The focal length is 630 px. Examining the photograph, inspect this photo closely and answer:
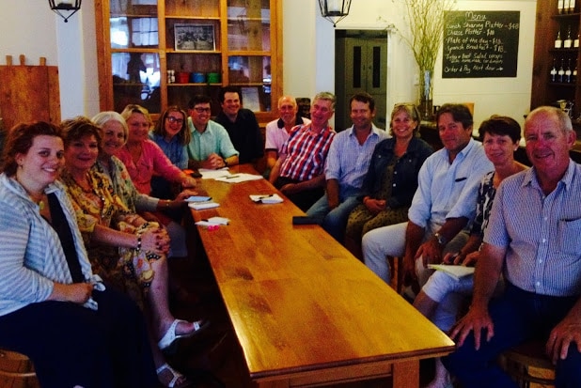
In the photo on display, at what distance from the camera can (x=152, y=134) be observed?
14.6ft

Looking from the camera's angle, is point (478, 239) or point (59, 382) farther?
point (478, 239)

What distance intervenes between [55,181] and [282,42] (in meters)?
4.28

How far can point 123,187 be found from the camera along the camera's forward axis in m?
3.26

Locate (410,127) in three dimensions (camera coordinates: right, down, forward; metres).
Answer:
(0.71, -0.40, 3.73)

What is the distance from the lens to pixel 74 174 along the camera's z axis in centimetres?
281

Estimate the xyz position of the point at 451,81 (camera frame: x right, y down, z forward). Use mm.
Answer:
(1908, -1335, 7430)

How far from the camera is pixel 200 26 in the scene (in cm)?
620

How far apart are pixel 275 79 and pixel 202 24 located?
0.90m

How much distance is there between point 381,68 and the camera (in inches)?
285

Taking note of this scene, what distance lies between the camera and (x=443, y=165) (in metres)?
3.21

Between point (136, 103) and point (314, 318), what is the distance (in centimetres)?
467

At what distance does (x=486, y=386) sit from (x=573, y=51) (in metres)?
4.83

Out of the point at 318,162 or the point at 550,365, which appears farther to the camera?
the point at 318,162

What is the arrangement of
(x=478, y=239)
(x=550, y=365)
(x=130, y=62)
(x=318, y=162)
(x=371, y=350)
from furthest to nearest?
(x=130, y=62) > (x=318, y=162) > (x=478, y=239) > (x=550, y=365) > (x=371, y=350)

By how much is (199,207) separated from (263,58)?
10.9 feet

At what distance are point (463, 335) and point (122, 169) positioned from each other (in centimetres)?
195

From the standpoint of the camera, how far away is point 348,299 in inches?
81.4

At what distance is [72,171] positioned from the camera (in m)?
2.81

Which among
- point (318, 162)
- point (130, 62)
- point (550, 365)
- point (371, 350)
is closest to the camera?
point (371, 350)

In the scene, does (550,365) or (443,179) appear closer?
(550,365)

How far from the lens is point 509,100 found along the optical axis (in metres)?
7.67

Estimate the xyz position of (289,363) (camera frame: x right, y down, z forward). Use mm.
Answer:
(-4, 445, 1649)
